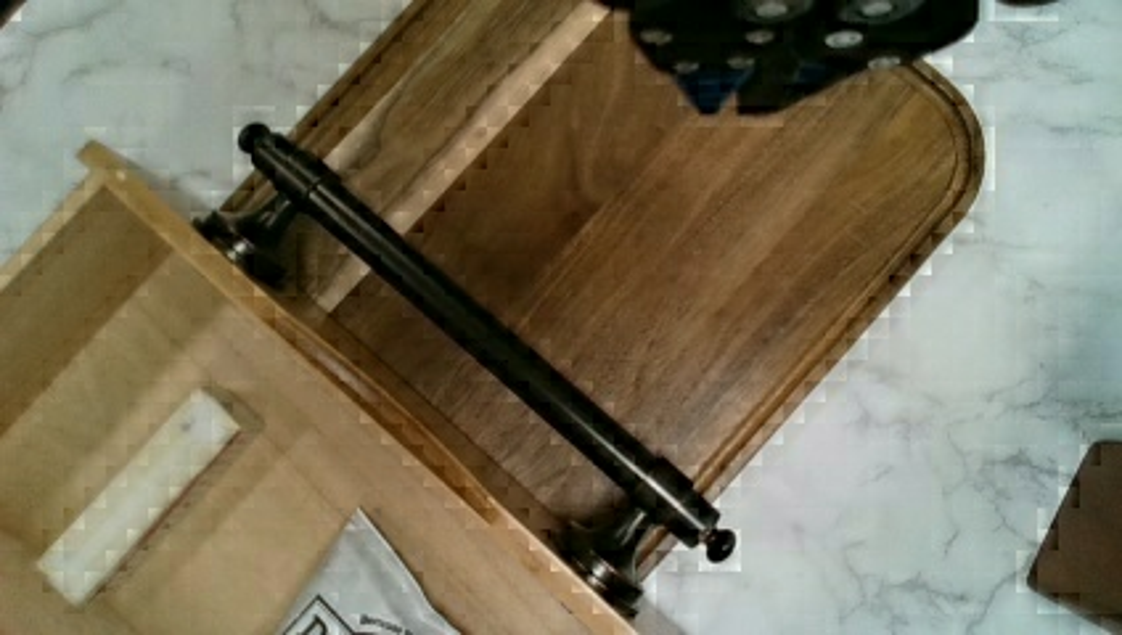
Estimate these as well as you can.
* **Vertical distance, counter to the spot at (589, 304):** 1.5 centimeters
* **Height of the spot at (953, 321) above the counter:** 0.0 centimeters
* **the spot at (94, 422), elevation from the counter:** 3.3 centimeters
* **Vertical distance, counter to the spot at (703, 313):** 1.6 centimeters
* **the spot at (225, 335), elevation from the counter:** 3.1 centimeters
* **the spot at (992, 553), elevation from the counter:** 0.0 centimeters
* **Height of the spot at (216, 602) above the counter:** 3.2 centimeters
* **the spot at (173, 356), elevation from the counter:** 3.2 centimeters
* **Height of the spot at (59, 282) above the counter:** 8.8 centimeters
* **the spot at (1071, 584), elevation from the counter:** 1.8 centimeters
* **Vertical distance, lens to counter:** 45.4 centimeters
